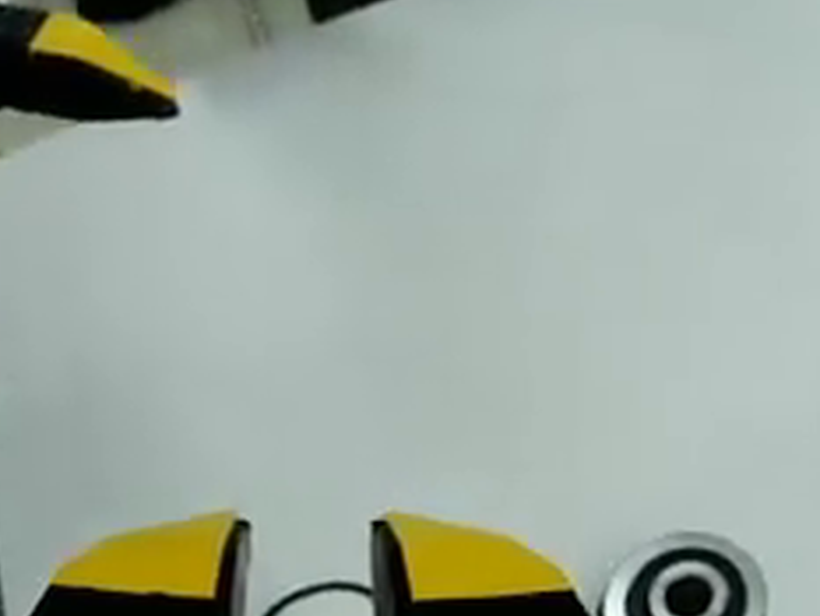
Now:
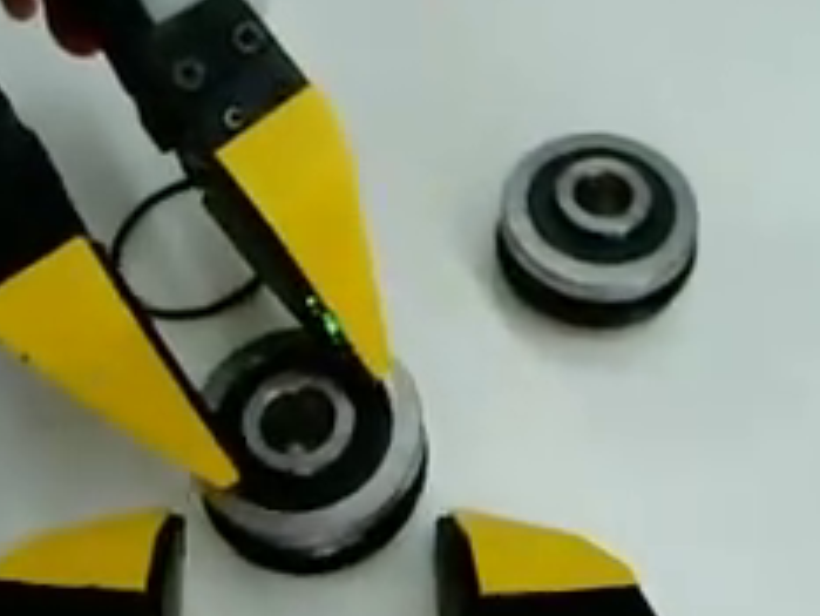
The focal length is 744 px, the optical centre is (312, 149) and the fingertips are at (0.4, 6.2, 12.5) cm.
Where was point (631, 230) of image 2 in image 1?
out of view
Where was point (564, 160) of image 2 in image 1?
[654, 566]
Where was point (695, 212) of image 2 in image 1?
[762, 583]
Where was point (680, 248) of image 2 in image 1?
out of view
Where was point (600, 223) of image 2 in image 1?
out of view
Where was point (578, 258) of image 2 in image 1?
out of view
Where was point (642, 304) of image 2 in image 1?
out of view
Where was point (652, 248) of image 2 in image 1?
out of view
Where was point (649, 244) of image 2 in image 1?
out of view
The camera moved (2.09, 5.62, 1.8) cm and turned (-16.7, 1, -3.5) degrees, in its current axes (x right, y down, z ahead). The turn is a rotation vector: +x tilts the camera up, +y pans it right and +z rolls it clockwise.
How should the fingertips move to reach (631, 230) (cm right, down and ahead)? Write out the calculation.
In image 1: out of view, so can't triangulate
Depth ≈ 13.5 cm
Right of the camera ≈ 6.2 cm
Down from the camera ≈ 1.6 cm
From the fingertips = (right, down, depth) − fingertips = (6.2, 1.6, 13.5) − (0.4, 6.2, 12.5) = (5.8, -4.6, 1.0) cm
Between the fingers? no
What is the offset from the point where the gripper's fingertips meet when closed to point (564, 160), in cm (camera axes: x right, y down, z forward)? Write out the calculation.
In image 1: (654, 566)
Lens distortion: too large to triangulate
Depth ≈ 15.2 cm
Right of the camera ≈ 5.4 cm
Down from the camera ≈ 0.2 cm
From the fingertips = (right, down, depth) − fingertips = (5.4, 0.2, 15.2) − (0.4, 6.2, 12.5) = (5.0, -6.0, 2.7) cm
Between the fingers? no
